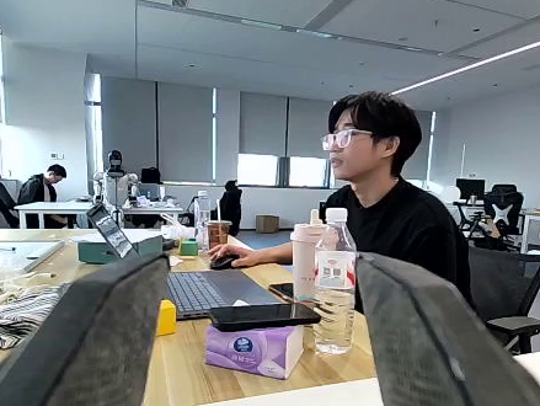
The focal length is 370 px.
Which is at a greater distance from the camera, point (139, 265) or point (265, 330)?
A: point (265, 330)
B: point (139, 265)
A
Measure the straight-line distance from point (107, 372) to point (273, 282).
A: 133.9 inches
B: 68.4 inches
C: 34.9 inches
C
Depth reading at point (107, 372)?
A: 4.5 inches
B: 2.5 inches
C: 8.0 inches
D: 14.1 inches
B
how much farther is point (54, 246) compared to point (267, 357)
A: 25.5 inches
B: 104.9 inches
C: 212.9 inches
D: 51.7 inches
A
Please estimate how far point (267, 357) lies from point (265, 330).
A: 1.9 inches
B: 2.8 inches
C: 1.4 inches
C
distance from point (139, 265) to point (116, 272)?
0.3 inches.
how far away is point (116, 272) from the camera in this shot
A: 16.2 inches
B: 9.2 inches
C: 5.2 inches
D: 2.9 inches
D
So how far away from us is point (273, 282) in this picture?
A: 19.0 inches
B: 36.7 inches
B
